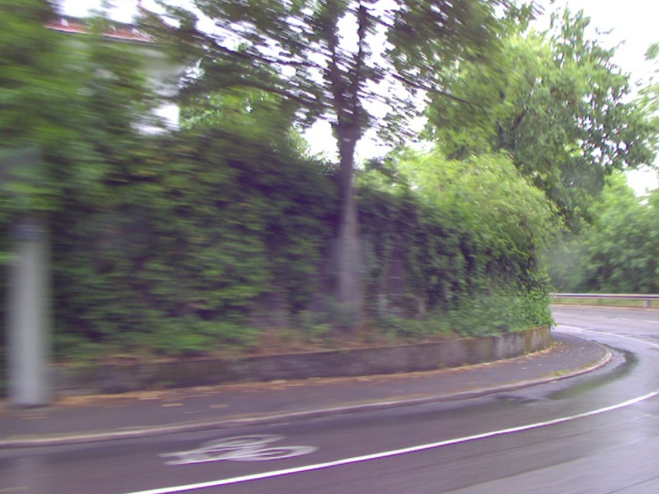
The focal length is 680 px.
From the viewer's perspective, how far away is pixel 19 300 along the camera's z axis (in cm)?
771

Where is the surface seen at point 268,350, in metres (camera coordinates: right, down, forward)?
(-0.88, 1.45, 9.89)

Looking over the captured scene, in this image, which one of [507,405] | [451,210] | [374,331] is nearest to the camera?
[374,331]

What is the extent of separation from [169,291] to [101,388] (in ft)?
5.92

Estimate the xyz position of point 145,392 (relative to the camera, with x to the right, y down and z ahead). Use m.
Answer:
(-2.30, 1.75, 8.55)

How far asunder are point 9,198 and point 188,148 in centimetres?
301

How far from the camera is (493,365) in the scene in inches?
488

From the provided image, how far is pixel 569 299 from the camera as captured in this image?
43.9 m

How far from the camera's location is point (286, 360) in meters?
10.1

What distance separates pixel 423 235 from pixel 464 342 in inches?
87.0

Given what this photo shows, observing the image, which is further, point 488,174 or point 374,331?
point 488,174

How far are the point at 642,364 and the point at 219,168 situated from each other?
31.1ft

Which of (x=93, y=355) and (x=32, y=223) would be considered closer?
(x=32, y=223)

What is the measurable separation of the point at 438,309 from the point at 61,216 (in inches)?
303

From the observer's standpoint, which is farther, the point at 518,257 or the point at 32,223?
the point at 518,257

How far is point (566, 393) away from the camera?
9.89m

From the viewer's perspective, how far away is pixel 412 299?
1332 cm

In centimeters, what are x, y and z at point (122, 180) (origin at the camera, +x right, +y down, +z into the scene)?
(-271, -83, 915)

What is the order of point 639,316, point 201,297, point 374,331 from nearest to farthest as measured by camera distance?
point 201,297 → point 374,331 → point 639,316

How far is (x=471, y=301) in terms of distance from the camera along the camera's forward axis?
14556mm

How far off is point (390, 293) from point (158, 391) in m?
5.67

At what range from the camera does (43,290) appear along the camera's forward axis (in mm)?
8437

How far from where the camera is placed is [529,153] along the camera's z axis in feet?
61.1
